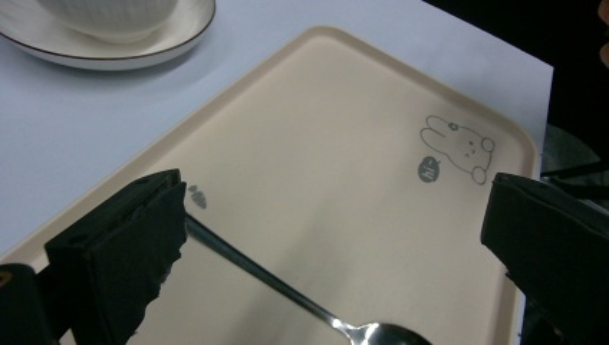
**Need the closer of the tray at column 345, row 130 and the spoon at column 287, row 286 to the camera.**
spoon

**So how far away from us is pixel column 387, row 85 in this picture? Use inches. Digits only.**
13.0

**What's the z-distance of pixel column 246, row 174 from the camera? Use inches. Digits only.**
9.1

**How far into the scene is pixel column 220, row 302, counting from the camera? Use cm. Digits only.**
17.9

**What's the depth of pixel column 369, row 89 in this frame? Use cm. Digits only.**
32.0

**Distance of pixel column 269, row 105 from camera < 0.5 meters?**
yes

